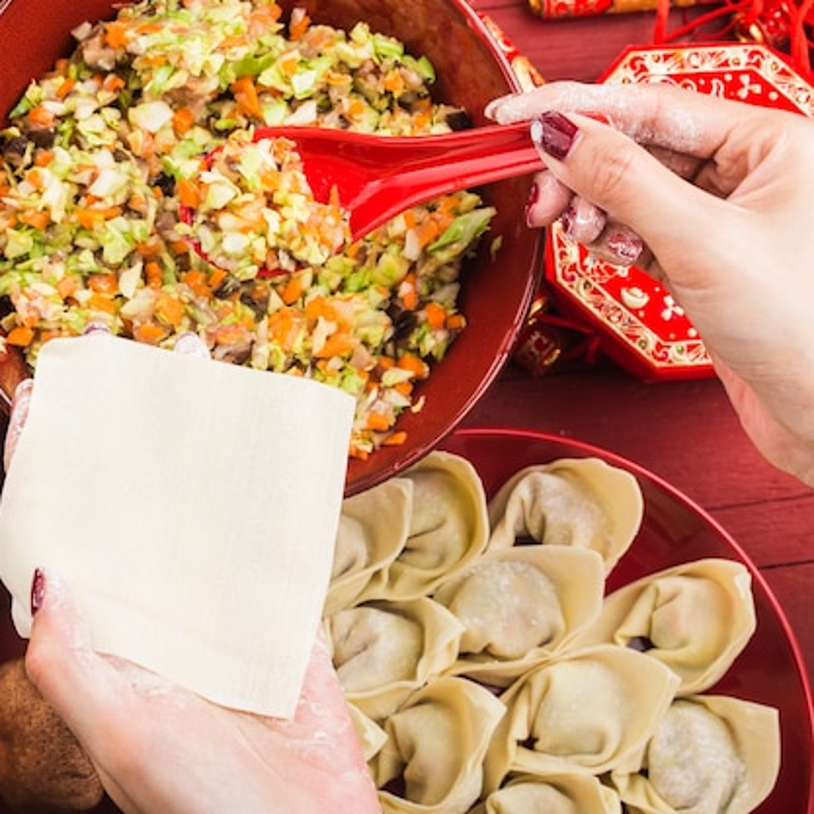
longest extent of the uncooked dumpling at (580, 715):
7.0 centimeters.
distance the uncooked dumpling at (580, 715) to the square dough wrapper at (180, 512):
19.1 centimeters.
the square dough wrapper at (180, 512) - width:
10.7 centimeters.
